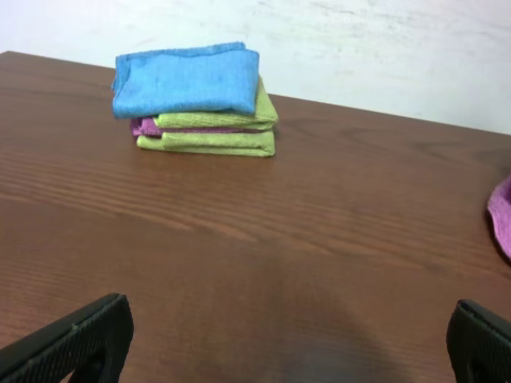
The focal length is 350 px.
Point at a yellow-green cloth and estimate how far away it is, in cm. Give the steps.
Location: (234, 144)
Edges: (137, 143), (274, 143)
Size in the image = 274 - 137 = 137 px
Real size ≈ 16.3 cm
Depth = focal length · real size / size in the image = 350 · 16.3 / 137 = 41.6 cm
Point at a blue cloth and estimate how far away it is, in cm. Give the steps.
Location: (196, 79)
Edges: (114, 82), (257, 77)
Size in the image = √((257 - 114)² + (82 - 77)²) = 143 px
Real size ≈ 17.1 cm
Depth = focal length · real size / size in the image = 350 · 17.1 / 143 = 41.9 cm
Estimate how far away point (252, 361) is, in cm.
24.0
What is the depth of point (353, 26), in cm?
56.3
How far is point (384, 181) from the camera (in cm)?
43.7
